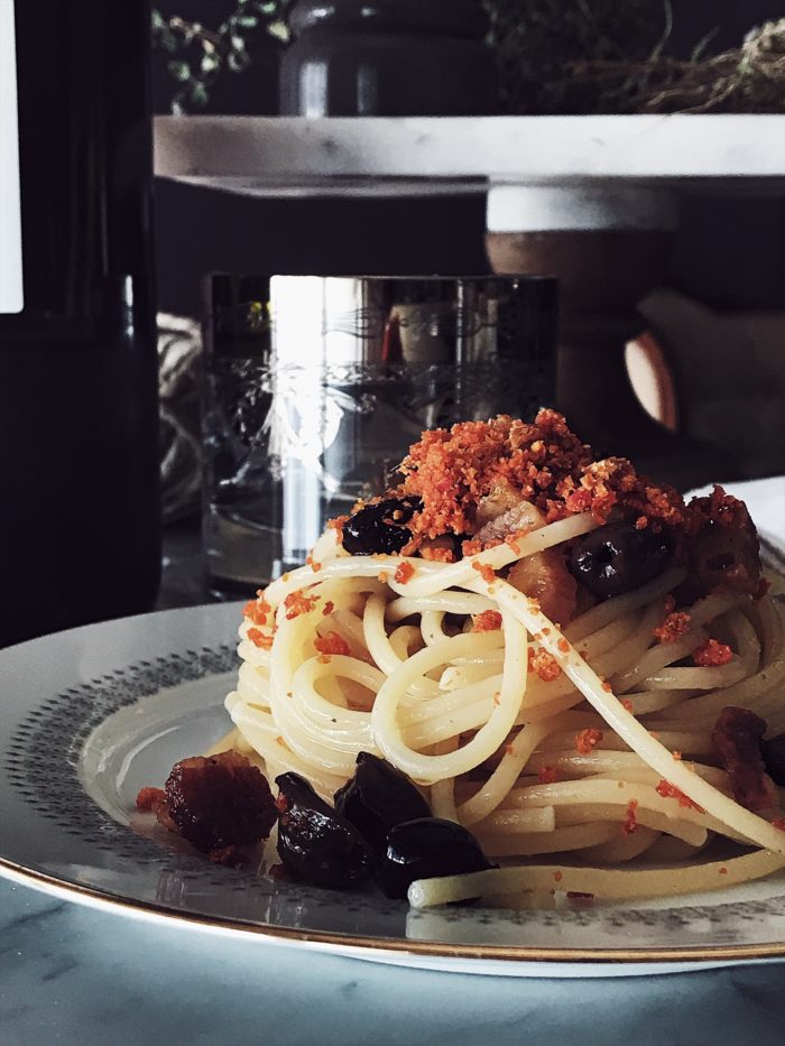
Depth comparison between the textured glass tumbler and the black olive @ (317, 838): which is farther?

The textured glass tumbler

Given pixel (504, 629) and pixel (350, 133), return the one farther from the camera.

Pixel (350, 133)

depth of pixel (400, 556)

About 38.4 cm

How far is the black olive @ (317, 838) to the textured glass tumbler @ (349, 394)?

About 18.2 cm

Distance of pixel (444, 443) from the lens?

About 38.2 cm

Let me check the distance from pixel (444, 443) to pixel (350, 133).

About 19.4 cm

